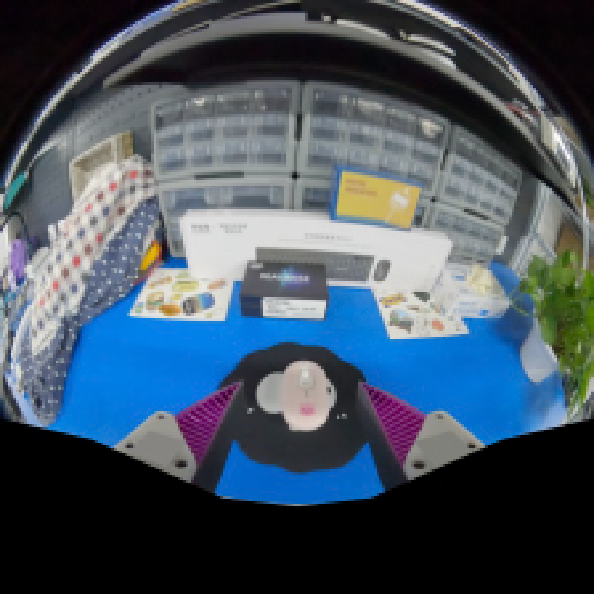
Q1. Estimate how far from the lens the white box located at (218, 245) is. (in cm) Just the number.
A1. 41

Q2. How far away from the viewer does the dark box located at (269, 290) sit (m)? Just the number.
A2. 0.38

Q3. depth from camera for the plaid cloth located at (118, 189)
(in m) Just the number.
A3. 0.34

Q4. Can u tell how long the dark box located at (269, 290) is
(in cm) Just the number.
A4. 14

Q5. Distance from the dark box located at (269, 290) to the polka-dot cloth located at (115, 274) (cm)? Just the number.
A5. 33

